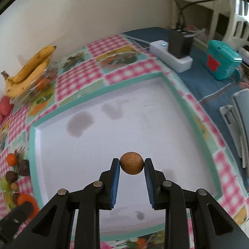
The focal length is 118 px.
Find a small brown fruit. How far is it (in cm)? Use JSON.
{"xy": [132, 162], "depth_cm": 11.4}
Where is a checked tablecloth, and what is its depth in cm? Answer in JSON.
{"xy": [73, 84], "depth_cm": 23.8}
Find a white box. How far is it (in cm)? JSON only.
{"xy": [179, 65], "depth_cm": 21.2}
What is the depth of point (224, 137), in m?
0.164
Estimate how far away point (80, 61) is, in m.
0.288
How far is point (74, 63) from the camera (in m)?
0.289
